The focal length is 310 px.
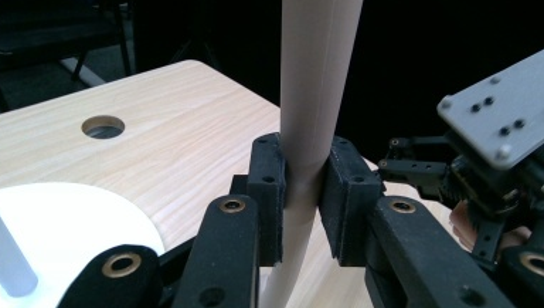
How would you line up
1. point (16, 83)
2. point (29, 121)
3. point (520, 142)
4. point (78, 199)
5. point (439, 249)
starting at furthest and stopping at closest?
point (16, 83) → point (29, 121) → point (78, 199) → point (520, 142) → point (439, 249)

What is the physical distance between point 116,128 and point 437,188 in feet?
1.296

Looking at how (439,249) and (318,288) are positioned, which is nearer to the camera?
(439,249)

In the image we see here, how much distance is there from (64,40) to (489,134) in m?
1.140

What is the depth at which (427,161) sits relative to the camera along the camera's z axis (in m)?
0.240

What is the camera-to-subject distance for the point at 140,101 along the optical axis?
0.461 meters

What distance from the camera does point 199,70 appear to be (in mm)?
574

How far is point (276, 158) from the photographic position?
0.095 m

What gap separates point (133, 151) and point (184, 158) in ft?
0.202

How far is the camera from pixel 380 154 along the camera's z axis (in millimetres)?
1199

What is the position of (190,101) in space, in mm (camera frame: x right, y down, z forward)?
(-129, -83, 492)

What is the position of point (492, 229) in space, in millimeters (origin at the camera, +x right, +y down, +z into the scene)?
(128, 44, 174)

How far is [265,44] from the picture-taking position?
4.368 ft

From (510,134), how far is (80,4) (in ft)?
4.414

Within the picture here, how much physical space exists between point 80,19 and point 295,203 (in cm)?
121.5

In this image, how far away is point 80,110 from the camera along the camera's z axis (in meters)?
0.413

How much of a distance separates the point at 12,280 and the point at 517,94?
0.336 meters

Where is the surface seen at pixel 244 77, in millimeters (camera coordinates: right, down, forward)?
(-132, -368, 1488)

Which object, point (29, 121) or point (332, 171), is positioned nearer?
point (332, 171)

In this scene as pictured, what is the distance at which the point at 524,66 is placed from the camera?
0.525 ft

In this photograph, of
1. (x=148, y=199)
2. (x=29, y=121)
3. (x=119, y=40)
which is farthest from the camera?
(x=119, y=40)

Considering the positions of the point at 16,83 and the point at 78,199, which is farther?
the point at 16,83

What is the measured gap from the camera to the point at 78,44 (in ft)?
3.240
